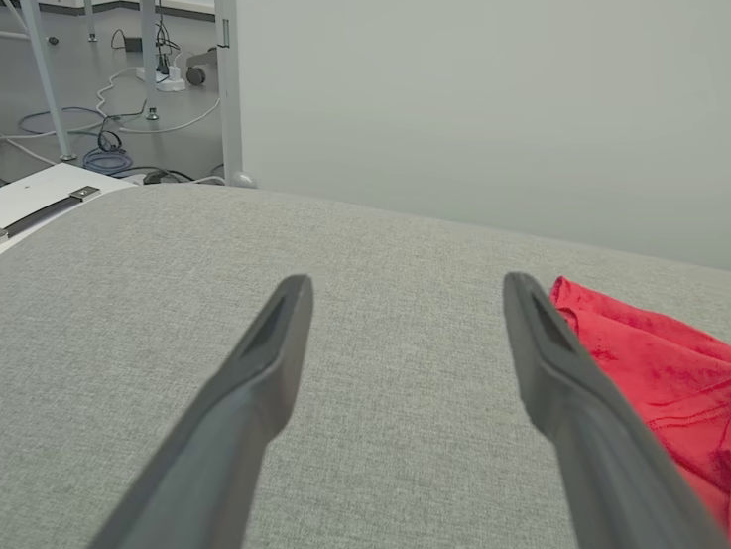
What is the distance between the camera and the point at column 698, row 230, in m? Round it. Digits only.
0.63
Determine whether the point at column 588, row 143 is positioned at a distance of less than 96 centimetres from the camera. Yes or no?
Yes
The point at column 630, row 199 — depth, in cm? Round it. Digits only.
62
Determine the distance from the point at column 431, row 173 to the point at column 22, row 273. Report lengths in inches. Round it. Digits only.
19
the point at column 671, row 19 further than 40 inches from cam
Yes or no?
No
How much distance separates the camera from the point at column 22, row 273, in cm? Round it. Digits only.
34
